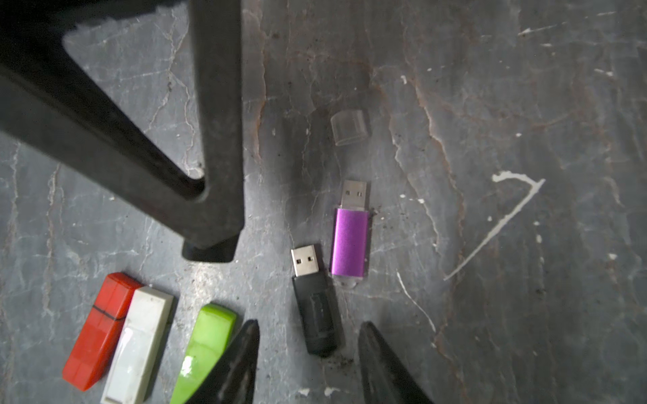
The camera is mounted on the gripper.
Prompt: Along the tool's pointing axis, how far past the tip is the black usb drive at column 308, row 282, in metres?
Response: ~0.022 m

